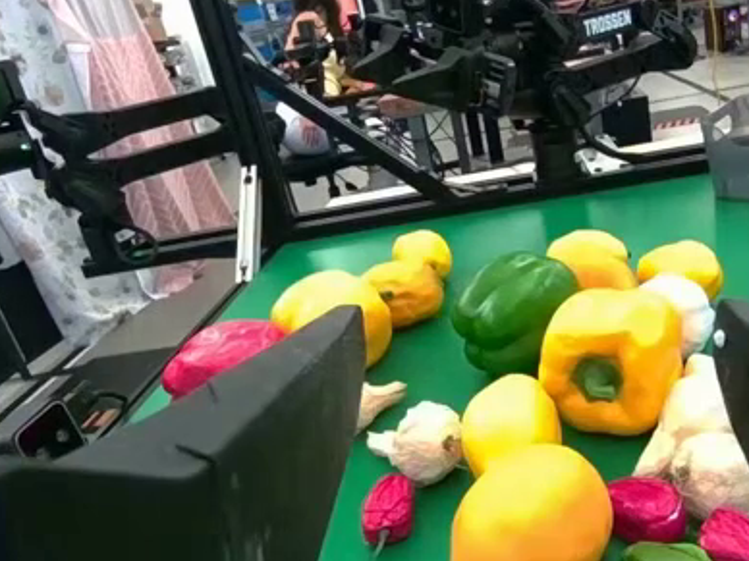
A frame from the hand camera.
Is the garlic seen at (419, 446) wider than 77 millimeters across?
no
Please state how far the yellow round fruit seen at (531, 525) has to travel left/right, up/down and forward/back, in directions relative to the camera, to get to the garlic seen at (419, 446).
left: 49 millimeters, then up: 1 millimeter, then forward: 84 millimeters
